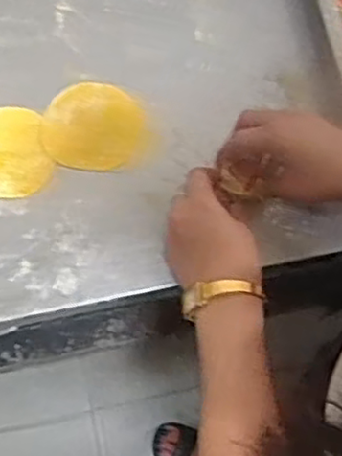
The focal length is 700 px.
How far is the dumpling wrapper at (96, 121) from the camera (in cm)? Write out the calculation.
Edges: (41, 127), (150, 127)
Physical span: about 9.6 cm
Apparent span = 150 - 41 = 109 px
Depth = focal length * physical span / apparent span = 700 * 9.6 / 109 = 61.7 cm
